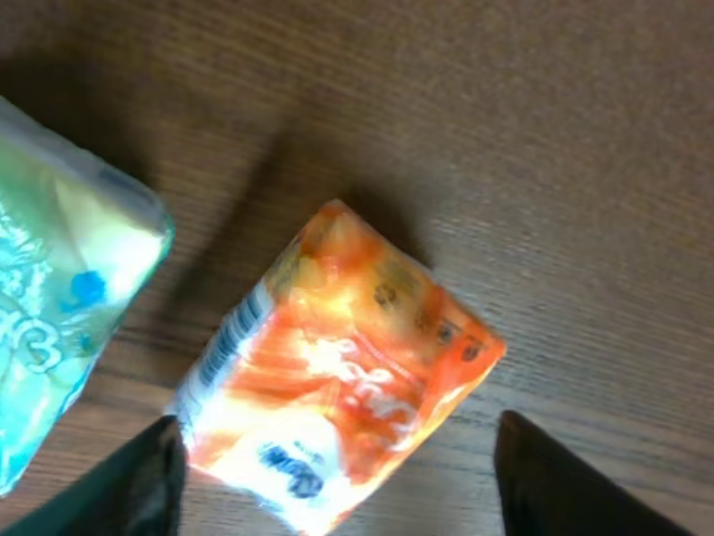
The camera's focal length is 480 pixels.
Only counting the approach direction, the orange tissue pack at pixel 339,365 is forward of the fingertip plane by 0.02 m.
